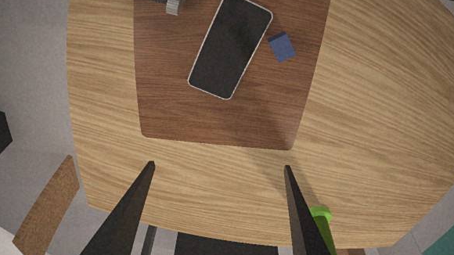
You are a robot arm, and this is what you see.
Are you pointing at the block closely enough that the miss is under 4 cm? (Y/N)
N
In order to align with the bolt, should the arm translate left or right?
Left
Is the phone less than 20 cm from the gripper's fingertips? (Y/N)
N
